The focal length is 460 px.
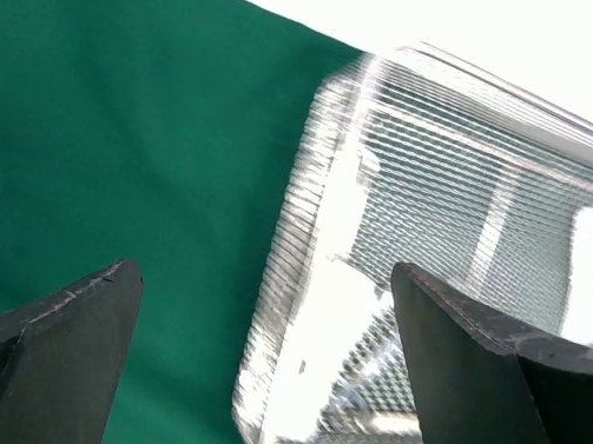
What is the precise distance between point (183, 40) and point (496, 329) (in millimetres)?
219

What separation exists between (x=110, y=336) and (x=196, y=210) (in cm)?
14.6

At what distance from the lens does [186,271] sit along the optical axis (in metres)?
0.270

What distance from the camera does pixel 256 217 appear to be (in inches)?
11.00

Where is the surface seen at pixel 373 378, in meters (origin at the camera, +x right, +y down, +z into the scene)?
(0.054, 0.110, 0.328)

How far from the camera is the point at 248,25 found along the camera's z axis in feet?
0.845

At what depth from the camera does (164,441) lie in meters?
0.282

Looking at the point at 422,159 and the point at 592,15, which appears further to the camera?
the point at 592,15

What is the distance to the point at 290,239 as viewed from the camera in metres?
0.271

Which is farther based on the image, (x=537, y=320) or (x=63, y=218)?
(x=537, y=320)

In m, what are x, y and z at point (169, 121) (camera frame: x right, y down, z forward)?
(-0.070, -0.055, 0.250)

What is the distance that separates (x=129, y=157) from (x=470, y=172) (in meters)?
0.233

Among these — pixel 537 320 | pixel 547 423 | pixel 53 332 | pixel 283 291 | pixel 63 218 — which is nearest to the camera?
pixel 547 423

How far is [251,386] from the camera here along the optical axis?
10.62 inches

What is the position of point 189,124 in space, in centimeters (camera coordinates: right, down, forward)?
(-6.0, -5.4, 25.5)

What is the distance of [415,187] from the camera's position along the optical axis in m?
0.317

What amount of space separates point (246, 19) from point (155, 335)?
188 millimetres

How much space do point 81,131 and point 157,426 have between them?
179 mm

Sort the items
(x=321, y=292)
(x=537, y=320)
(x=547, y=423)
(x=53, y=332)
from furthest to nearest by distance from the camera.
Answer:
(x=537, y=320)
(x=321, y=292)
(x=53, y=332)
(x=547, y=423)

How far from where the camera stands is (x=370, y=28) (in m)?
0.287

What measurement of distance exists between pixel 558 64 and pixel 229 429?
1.157 feet

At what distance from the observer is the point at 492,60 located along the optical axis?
32.7 cm

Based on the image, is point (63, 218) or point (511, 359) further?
point (63, 218)
